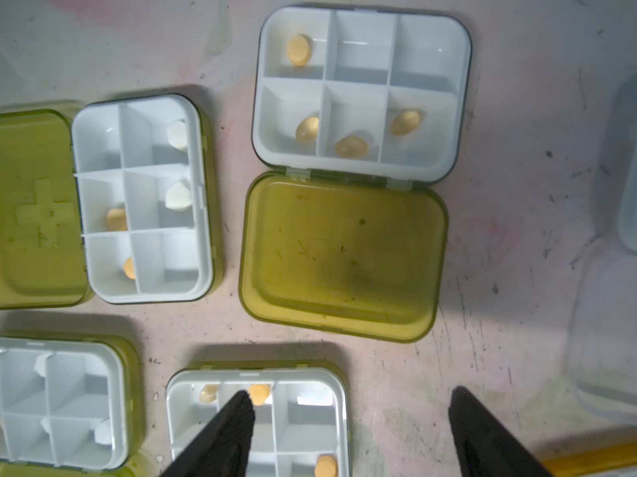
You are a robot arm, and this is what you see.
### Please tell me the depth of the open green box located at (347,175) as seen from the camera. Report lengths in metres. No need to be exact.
It's roughly 0.13 metres from the lens.

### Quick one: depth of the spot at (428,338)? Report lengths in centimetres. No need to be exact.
13 centimetres.

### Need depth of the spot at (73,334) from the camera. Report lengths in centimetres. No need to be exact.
Estimated at 17 centimetres.

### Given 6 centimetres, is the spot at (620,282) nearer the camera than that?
no

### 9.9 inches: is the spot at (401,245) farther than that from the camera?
no

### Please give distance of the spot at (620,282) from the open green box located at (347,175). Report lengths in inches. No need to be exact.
Estimated: 6 inches.

